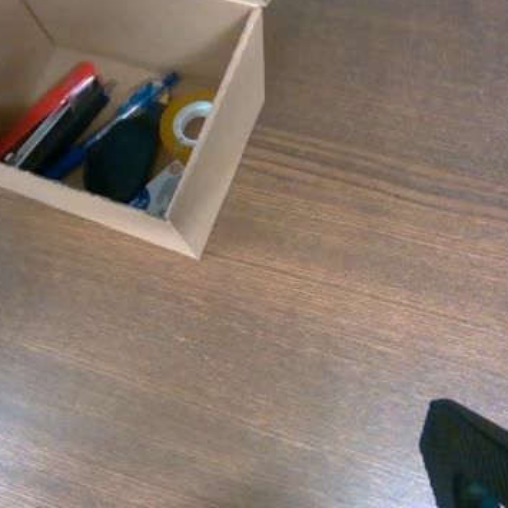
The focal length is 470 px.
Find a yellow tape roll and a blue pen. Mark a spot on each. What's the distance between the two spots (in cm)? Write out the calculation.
Yellow tape roll: pixel (189, 108), depth ~ 34.0 cm
Blue pen: pixel (145, 98), depth ~ 35.5 cm
Offset in the image plane ~ 3.7 cm
Depth offset = 35.5 - 34.0 = 1.5 cm
Straight-line distance = sqrt(offset in the image plane**2 + depth offset**2) = sqrt(3.7**2 + 1.5**2) = 4.0 cm
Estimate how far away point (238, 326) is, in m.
0.321
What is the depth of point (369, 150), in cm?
33.4
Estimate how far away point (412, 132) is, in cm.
33.3
